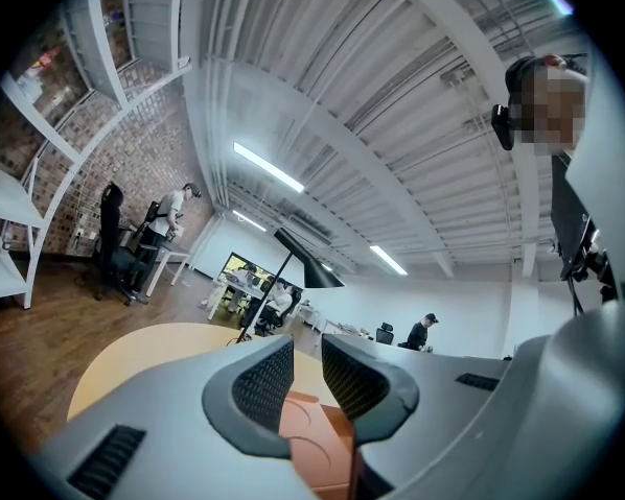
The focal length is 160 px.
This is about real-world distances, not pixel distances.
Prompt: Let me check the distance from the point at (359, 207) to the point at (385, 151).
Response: approx. 4.1 ft

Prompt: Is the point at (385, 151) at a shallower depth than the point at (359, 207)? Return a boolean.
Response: true

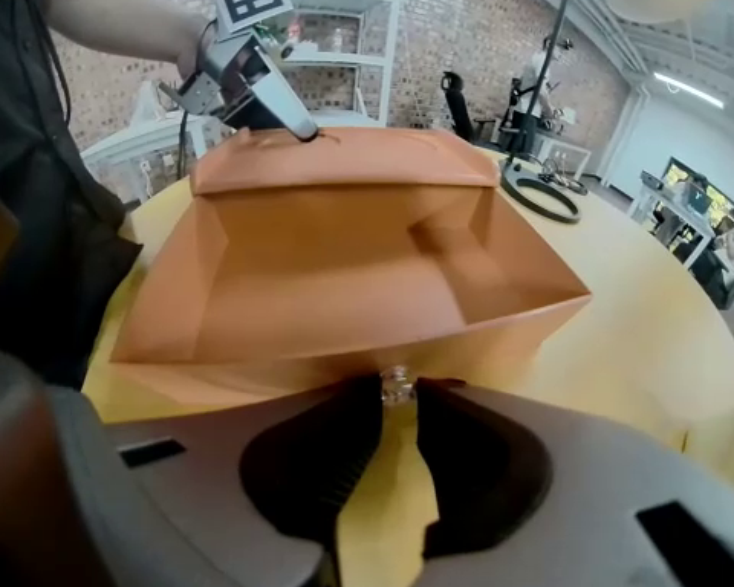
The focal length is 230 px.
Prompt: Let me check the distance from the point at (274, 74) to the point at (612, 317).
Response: approx. 1.4 ft

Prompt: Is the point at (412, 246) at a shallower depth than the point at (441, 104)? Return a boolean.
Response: true

